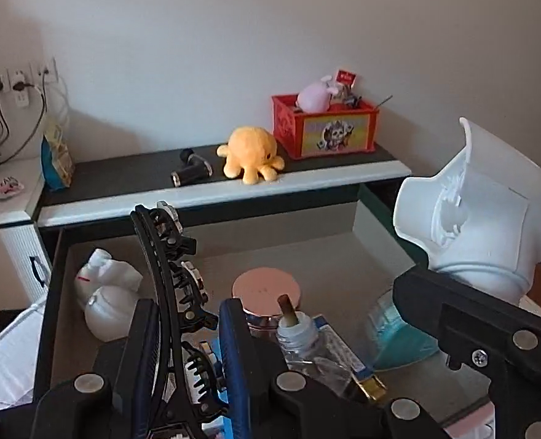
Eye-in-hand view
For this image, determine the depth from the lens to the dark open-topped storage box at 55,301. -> 22.0 centimetres
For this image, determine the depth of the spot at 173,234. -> 12.7 centimetres
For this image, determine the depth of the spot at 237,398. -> 7.7 centimetres
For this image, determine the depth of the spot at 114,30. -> 99.4 centimetres
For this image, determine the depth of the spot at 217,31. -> 111.0 centimetres
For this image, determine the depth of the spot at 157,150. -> 125.0 centimetres
